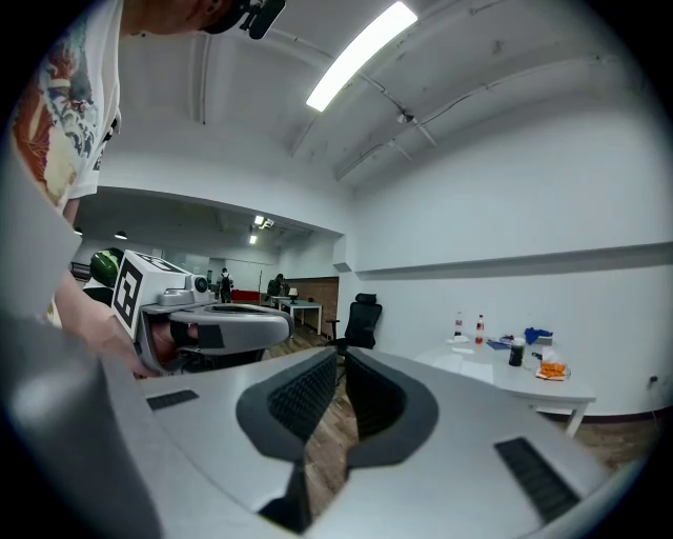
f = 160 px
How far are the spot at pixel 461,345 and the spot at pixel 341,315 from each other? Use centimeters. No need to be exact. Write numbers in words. Two hundred ten centimetres
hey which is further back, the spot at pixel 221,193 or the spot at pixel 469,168 The spot at pixel 221,193
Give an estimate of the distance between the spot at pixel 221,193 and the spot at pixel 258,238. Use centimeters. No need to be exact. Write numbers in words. Four hundred one centimetres
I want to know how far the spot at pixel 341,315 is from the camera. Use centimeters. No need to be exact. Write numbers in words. Two hundred ninety centimetres
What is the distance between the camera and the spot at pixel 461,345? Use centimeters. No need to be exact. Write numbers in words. One hundred four centimetres
